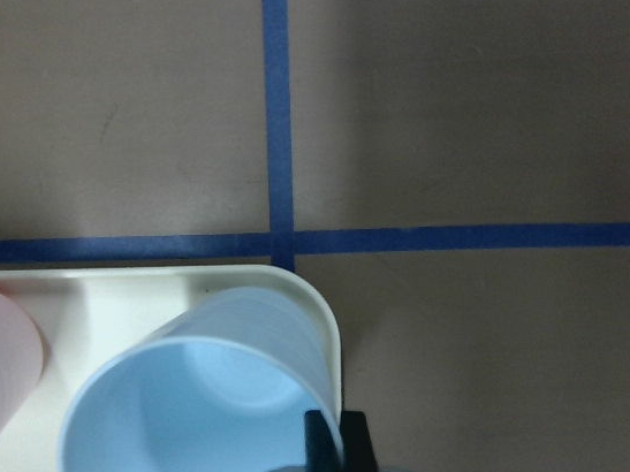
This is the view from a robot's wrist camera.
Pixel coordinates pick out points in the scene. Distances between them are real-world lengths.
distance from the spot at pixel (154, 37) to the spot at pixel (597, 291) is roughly 0.21 m
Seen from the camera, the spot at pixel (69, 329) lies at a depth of 0.22 m.
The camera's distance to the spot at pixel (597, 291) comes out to 0.23 m.
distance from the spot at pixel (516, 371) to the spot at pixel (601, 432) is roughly 0.05 m
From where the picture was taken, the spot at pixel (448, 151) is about 0.22 m away.
